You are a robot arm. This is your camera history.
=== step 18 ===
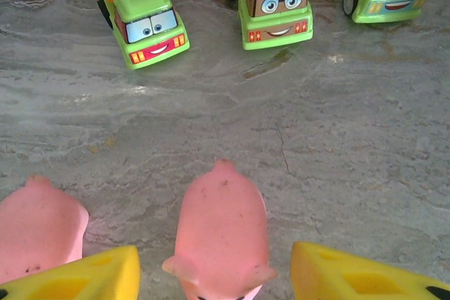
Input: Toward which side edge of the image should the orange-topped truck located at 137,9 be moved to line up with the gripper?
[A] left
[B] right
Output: B
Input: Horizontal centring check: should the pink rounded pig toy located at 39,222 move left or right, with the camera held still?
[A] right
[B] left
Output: A
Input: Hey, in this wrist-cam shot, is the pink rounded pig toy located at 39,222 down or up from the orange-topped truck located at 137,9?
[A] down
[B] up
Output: A
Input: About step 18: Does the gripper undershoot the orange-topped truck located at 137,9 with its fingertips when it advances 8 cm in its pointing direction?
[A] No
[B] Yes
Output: A
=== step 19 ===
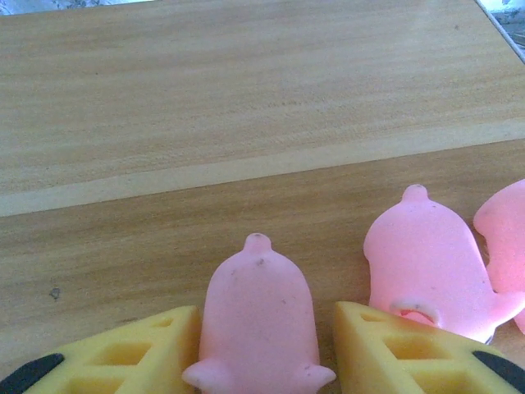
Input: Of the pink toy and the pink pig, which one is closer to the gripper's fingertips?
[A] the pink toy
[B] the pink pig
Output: A
